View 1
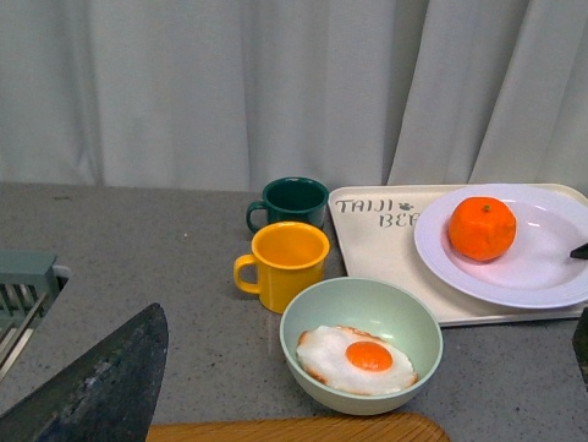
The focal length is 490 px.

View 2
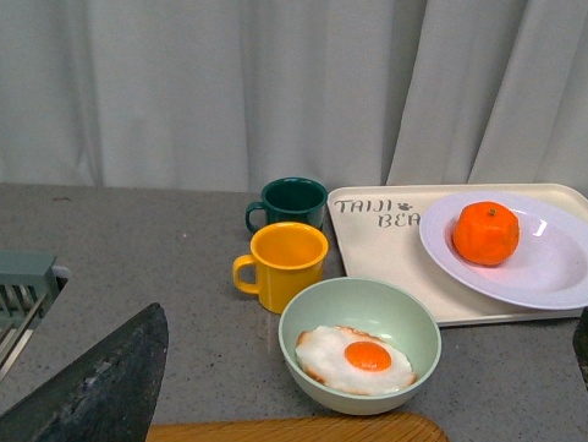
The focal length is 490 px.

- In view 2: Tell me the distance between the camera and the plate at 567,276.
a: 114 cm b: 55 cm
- b
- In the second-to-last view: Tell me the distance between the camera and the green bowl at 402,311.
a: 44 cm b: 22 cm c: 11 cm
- a
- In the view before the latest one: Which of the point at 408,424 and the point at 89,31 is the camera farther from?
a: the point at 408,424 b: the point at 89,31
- b
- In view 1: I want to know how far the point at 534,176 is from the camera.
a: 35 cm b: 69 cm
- b
